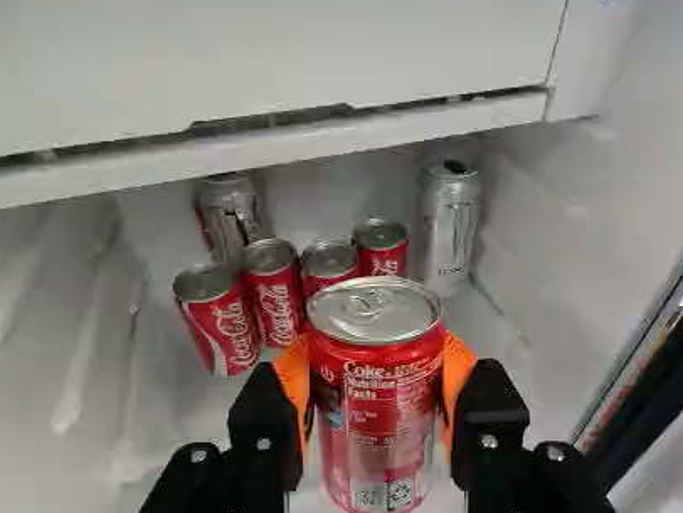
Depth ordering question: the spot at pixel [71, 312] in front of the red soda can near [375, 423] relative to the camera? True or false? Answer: false
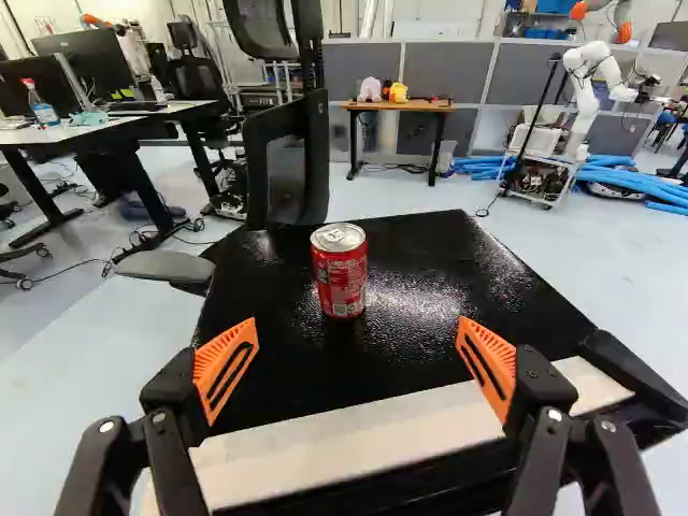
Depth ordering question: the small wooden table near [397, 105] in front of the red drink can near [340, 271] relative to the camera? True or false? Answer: false
